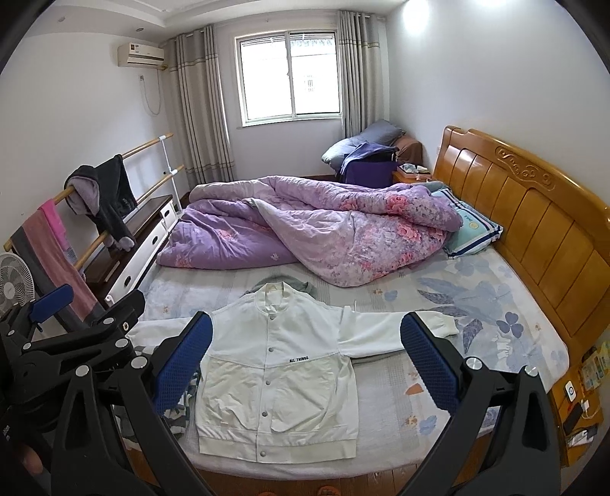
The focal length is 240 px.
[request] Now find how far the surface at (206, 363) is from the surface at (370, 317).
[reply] 622 mm
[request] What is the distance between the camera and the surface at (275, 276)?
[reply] 1046 mm
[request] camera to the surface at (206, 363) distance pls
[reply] 690 mm
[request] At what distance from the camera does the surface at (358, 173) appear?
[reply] 2187 mm
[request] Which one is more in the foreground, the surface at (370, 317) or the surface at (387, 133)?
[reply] The surface at (370, 317)
